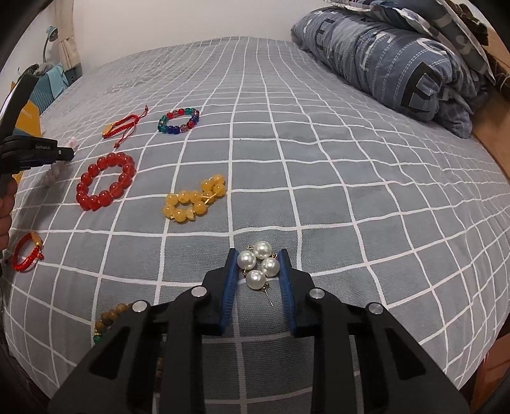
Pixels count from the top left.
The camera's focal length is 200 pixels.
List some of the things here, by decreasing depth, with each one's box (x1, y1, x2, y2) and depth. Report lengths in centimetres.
1. red braided bracelet: [102, 105, 149, 148]; 21.9 cm
2. multicolored bead bracelet: [157, 108, 200, 134]; 21.0 cm
3. yellow bead bracelet: [162, 175, 226, 223]; 15.4 cm
4. red bead bracelet: [76, 152, 136, 211]; 13.8 cm

